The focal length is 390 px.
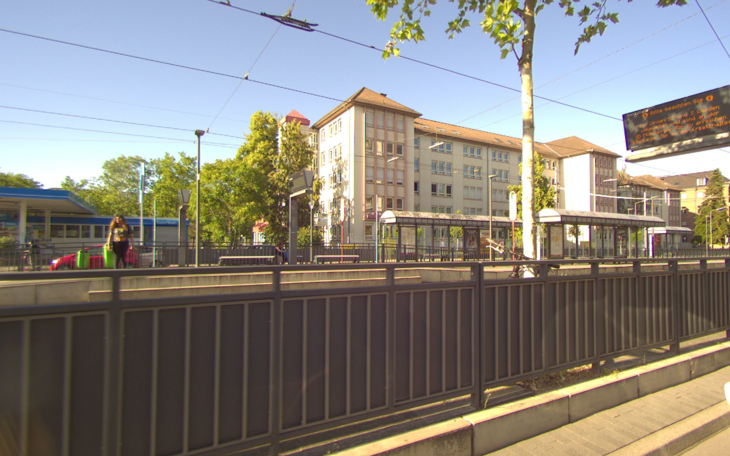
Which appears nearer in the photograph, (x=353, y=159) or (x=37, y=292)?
(x=37, y=292)

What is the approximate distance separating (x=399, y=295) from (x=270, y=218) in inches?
1399

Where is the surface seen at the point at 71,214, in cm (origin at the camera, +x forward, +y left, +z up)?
(4274, 3222, 136)

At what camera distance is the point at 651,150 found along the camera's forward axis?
666cm

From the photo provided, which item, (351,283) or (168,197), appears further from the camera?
(168,197)

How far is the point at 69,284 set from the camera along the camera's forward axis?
929cm

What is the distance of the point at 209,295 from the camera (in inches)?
402

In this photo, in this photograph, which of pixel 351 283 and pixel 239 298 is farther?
pixel 351 283

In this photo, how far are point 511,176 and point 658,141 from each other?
63.2 m

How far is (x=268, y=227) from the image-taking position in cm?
4549

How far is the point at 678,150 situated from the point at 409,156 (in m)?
42.9

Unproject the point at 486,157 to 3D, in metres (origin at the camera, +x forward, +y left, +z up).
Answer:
(63.37, -20.00, 11.27)

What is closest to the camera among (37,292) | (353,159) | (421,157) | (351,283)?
(37,292)

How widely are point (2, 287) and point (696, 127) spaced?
14.0 metres

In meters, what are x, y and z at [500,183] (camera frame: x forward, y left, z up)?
(64.97, -22.99, 7.22)

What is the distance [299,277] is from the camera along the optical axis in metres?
12.1

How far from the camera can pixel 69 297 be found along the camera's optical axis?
30.5 ft

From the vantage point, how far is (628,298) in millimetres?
3651

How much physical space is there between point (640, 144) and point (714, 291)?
333cm

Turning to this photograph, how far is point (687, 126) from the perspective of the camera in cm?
626

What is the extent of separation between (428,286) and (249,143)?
1862 inches

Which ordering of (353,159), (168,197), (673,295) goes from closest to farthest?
(673,295)
(353,159)
(168,197)

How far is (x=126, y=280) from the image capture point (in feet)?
32.3
